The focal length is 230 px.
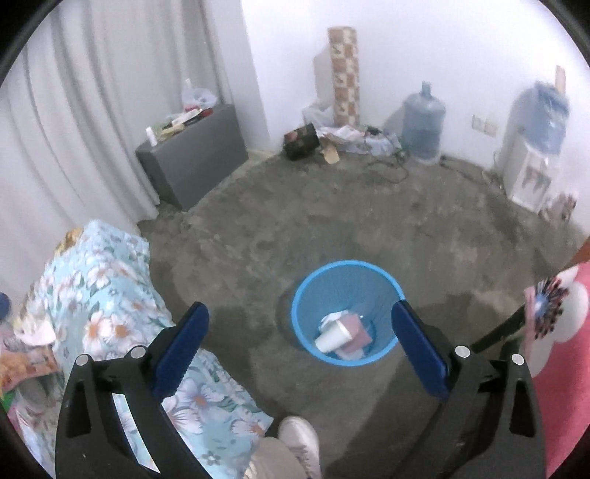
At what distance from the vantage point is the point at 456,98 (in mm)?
861

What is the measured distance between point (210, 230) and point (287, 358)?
0.689 meters

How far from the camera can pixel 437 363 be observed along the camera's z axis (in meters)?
0.060

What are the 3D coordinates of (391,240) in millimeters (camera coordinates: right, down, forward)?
(344, -27, 821)

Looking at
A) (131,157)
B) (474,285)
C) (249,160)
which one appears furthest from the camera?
(249,160)

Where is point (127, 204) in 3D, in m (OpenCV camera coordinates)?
(-0.953, -0.233, 0.921)

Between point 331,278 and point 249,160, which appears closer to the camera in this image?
point 331,278

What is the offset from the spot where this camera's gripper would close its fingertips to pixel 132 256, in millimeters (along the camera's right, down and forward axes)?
(-316, -19, 196)

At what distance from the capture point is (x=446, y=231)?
0.809 m

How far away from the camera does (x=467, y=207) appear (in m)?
0.881

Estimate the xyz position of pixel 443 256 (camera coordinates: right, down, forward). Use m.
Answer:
(0.540, 0.037, 0.737)

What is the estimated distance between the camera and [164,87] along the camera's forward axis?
2.805 feet

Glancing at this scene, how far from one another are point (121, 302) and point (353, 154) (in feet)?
4.404

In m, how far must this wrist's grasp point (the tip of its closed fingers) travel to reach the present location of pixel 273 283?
0.660

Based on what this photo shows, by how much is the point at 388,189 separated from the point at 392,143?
380mm

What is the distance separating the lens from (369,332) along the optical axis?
1.957ft

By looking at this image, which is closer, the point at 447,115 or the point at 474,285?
the point at 474,285

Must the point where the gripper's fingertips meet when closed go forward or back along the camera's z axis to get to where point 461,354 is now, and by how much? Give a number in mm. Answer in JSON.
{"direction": "back", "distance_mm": 71}

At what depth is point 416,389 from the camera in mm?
479

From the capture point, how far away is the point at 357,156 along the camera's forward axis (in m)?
1.243

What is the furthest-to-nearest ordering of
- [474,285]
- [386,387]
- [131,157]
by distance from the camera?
[131,157], [474,285], [386,387]

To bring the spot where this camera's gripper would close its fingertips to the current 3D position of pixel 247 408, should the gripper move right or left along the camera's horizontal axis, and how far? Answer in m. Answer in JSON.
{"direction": "left", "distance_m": 0.067}

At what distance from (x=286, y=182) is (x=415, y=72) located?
1.060m

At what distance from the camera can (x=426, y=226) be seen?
841 mm

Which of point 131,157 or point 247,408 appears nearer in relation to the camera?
point 247,408

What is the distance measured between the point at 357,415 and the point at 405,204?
0.863 meters

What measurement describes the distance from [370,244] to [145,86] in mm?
1421
